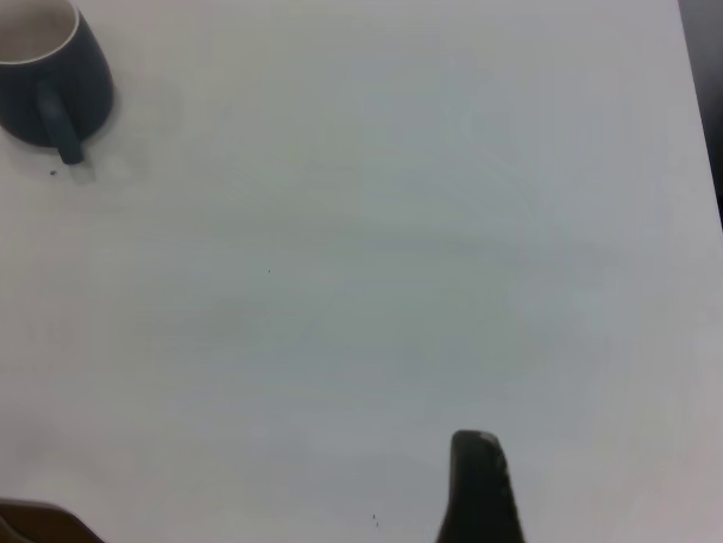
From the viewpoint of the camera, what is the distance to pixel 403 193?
1.830ft

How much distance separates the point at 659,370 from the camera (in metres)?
0.496

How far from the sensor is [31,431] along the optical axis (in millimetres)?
459

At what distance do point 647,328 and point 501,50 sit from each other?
0.893 feet

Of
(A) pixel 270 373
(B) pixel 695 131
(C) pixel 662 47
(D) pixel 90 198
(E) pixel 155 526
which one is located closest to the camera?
(E) pixel 155 526

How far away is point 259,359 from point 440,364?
123 millimetres

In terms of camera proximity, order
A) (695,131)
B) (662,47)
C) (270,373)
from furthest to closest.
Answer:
(662,47)
(695,131)
(270,373)

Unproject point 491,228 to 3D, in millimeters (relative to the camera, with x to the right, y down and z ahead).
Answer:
(98, -33, 546)

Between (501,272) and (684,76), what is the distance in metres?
0.259

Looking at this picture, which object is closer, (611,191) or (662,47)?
(611,191)

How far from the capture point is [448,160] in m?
0.574

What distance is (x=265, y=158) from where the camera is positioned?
1.862 ft

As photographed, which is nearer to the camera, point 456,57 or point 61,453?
point 61,453

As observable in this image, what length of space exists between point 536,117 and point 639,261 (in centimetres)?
14.7

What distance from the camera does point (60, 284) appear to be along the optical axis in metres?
0.509

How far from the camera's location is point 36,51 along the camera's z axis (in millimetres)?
544

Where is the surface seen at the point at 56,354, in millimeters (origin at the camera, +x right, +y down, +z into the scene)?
(-203, 55, 484)

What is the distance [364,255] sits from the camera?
530 millimetres

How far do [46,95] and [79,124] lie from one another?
1.78 inches

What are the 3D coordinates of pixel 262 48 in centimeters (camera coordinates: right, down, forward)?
(-8.5, -19.0, 62.2)

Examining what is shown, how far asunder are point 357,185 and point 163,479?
255mm

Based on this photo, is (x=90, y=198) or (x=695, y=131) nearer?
(x=90, y=198)

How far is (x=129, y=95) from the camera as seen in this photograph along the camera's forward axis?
1.940 ft
